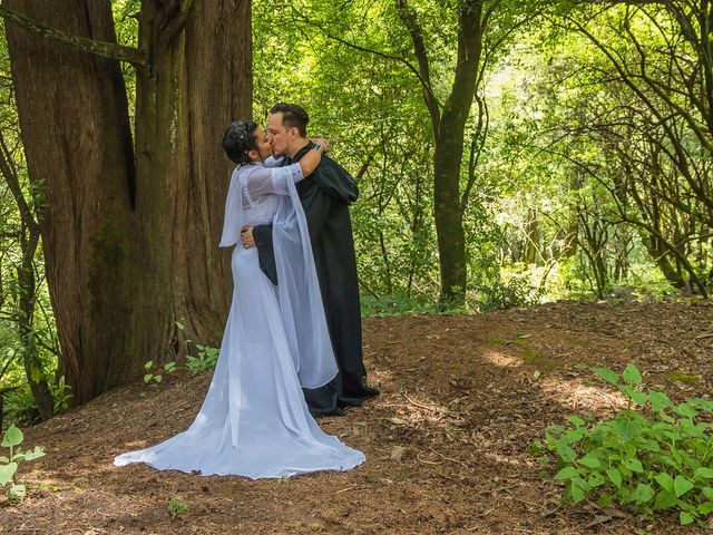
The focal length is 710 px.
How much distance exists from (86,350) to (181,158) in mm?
2123

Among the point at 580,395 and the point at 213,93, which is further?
the point at 213,93

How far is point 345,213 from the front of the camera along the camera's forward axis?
5453 millimetres

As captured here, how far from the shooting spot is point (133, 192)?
7.12m

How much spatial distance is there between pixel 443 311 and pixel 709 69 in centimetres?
456

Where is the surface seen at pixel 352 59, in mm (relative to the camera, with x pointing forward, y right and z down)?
(13445, -73, -3915)

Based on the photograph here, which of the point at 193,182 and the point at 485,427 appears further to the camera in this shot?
the point at 193,182

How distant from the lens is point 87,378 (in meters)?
7.09

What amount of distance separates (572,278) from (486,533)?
13824 mm

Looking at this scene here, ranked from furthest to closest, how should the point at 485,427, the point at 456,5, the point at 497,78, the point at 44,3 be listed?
the point at 497,78 > the point at 456,5 > the point at 44,3 > the point at 485,427

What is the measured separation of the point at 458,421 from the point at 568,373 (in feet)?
4.02

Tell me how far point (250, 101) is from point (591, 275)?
12.5 m

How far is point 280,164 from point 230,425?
1928mm

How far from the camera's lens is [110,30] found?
7078 millimetres

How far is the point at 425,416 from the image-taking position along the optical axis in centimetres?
527

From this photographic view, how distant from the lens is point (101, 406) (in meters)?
6.45

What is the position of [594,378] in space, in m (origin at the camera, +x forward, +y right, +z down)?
(5.72, 1.91, 0.89)

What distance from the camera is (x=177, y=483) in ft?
13.5

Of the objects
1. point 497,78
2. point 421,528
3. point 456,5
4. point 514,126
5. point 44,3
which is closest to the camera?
point 421,528

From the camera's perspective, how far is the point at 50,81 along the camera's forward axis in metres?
6.68

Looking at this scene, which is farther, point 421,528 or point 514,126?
point 514,126

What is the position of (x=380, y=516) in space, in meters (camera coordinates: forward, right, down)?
(3.72, 0.13, 1.30)

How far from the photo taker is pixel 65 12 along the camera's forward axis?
22.3ft
